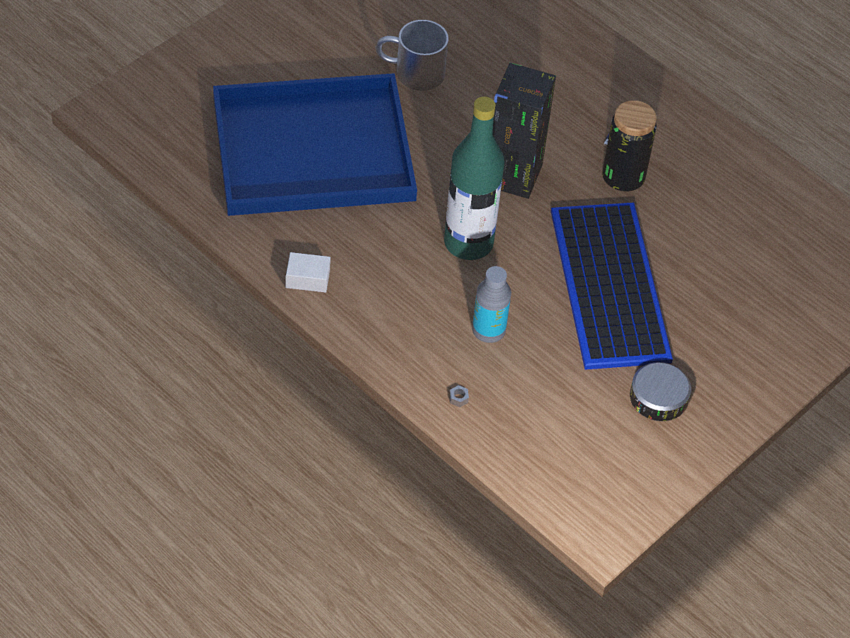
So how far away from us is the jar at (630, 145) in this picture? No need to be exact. 3.1 meters.
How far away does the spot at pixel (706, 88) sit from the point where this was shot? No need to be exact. 4.3 meters.
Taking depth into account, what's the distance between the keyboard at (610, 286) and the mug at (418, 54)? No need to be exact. 0.5 meters.
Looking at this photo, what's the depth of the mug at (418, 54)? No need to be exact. 3.3 meters.
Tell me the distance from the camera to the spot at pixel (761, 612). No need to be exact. 3.5 meters.
